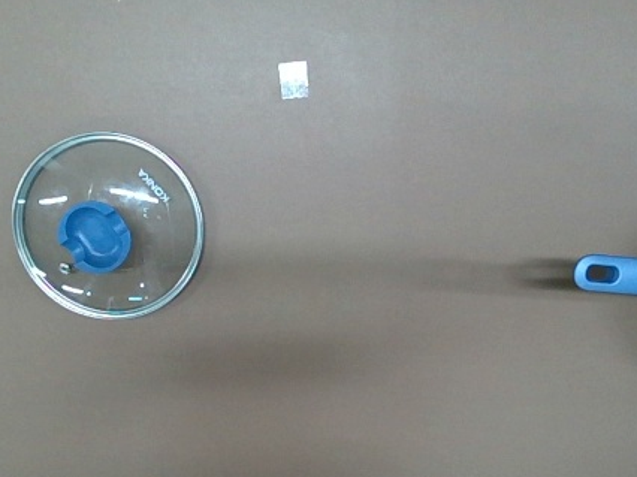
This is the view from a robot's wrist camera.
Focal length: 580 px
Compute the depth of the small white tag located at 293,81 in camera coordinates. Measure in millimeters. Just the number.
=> 529
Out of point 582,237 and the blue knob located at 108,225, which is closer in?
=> blue knob located at 108,225
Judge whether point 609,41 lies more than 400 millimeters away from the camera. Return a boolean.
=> true
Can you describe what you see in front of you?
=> A round, see-through lid with a grip in its middle lies on the left. The end of a handle with a hole in it comes in from the right edge, and a small pale rectangular patch sits near the top. The rest of the view is mostly empty.
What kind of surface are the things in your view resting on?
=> A plain, flat greyish-brown surface
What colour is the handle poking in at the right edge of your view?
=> Blue
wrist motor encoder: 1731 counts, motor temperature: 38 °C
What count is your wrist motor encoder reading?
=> 1731 counts
